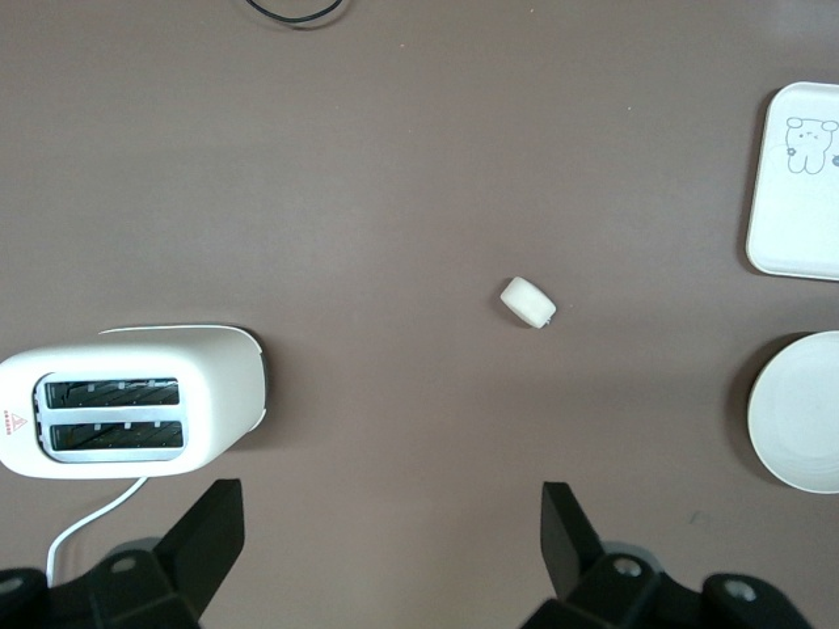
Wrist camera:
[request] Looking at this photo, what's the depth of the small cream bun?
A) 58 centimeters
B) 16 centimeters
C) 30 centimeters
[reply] A
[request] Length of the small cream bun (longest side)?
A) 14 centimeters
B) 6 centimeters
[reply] B
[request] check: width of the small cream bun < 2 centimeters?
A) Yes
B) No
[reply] B
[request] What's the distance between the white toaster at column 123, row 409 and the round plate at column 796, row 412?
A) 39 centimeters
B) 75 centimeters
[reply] B
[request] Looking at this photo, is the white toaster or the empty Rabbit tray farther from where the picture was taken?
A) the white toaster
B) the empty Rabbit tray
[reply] B
